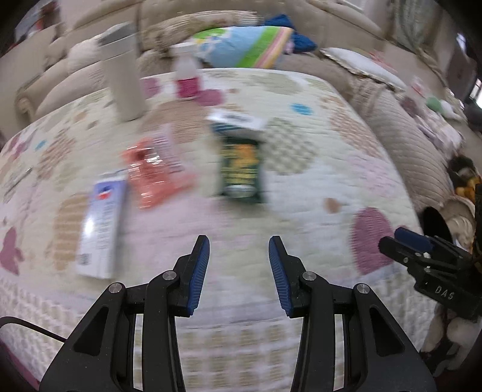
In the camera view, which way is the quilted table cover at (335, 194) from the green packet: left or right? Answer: right
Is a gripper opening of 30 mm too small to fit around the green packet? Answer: yes
